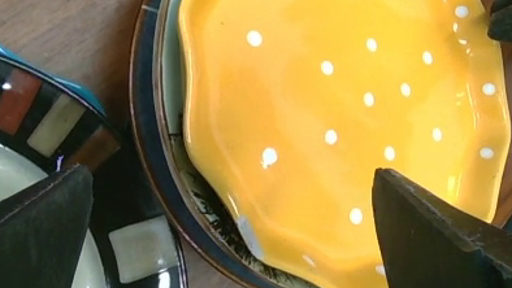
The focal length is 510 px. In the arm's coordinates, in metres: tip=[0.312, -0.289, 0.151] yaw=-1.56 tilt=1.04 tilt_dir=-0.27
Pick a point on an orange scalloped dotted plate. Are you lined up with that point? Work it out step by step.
Orange scalloped dotted plate: pixel (342, 57)
Spot straight below the gripper: (177, 173)
Offset right in the image ≈ 0.082 m
Offset up in the image ≈ 0.054 m
Image right, in the arm's axes = (cos(yaw), sin(yaw)) = (cos(-1.56), sin(-1.56)) = (0.011, -1.000)
Image up, in the arm's axes = (-sin(yaw), cos(yaw)) = (1.000, 0.011)
Move = offset right × image right + offset up × image up = 0.082 × (0.011, -1.000) + 0.054 × (1.000, 0.011) = (0.055, -0.081) m
Goal = tip + move = (0.312, -0.289) + (0.055, -0.081) = (0.367, -0.370) m
Distance to move = √(0.055² + (-0.081)²) = 0.098 m
Lined up (within 0.02 m)? 0.098 ≥ 0.02, so no
